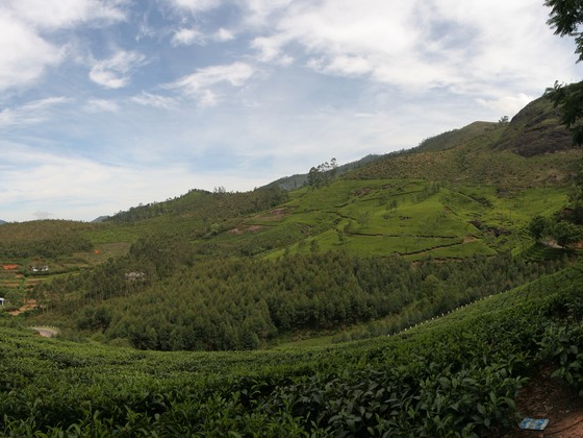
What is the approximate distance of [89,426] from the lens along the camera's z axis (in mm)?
4455

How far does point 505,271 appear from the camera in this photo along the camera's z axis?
202 ft

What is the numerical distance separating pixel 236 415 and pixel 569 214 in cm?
7389

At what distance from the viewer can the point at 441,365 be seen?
689 cm

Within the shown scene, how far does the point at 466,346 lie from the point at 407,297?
54.9 metres

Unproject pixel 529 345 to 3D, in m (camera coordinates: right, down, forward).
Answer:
(2.48, 1.45, 7.43)

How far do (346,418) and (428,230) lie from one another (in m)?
81.2

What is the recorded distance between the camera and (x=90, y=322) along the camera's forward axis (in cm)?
5879

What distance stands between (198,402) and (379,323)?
163 ft

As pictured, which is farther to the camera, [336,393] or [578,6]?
[578,6]

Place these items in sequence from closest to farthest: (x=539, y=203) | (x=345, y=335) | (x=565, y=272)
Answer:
(x=565, y=272), (x=345, y=335), (x=539, y=203)

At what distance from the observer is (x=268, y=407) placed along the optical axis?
5513mm

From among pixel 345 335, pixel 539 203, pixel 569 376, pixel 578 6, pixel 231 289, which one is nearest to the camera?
pixel 569 376

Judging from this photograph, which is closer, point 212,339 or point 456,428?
point 456,428

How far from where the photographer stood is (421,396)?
573 cm

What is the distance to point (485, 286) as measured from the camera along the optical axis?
5715 centimetres

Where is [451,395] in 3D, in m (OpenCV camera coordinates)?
(1.30, 1.61, 5.67)

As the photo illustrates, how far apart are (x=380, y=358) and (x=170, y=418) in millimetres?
4148

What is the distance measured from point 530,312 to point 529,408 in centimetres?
357

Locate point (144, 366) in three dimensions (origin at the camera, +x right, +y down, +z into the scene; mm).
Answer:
(-3996, 4006, 14149)

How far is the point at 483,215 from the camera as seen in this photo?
93847mm

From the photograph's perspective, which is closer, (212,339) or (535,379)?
(535,379)

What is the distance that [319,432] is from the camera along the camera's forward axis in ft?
15.5
